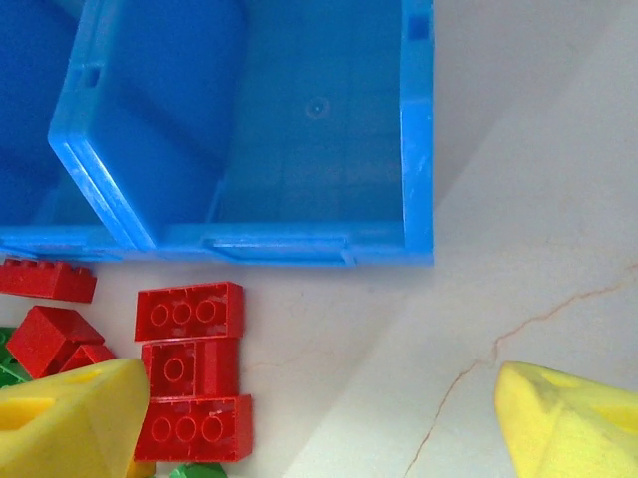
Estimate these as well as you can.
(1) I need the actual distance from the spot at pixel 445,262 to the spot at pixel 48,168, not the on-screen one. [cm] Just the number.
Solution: 30.4
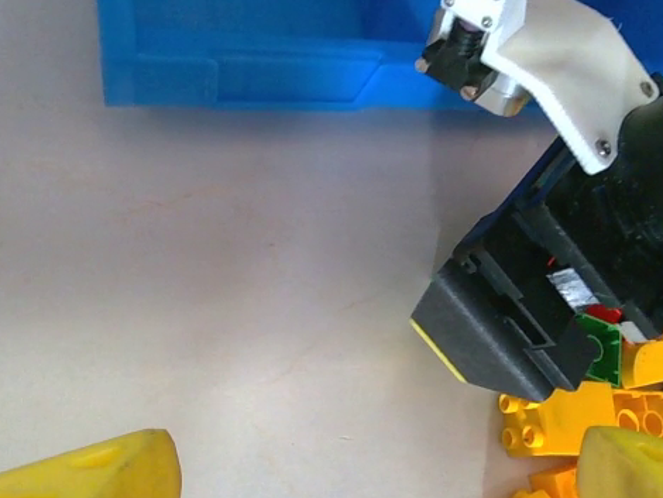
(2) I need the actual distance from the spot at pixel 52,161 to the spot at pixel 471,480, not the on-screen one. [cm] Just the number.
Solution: 22.7
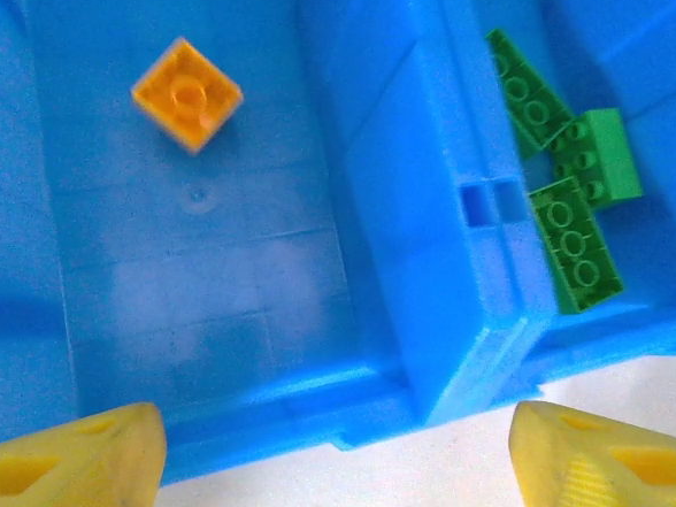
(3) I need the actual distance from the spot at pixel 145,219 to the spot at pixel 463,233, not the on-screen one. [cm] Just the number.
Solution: 14.9
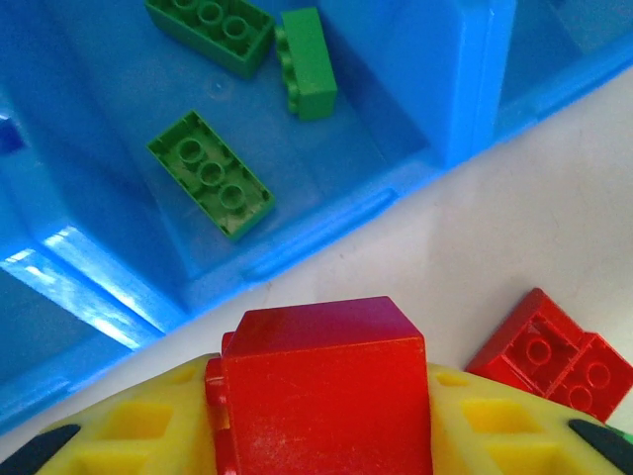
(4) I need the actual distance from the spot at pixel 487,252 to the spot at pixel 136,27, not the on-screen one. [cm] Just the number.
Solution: 24.5
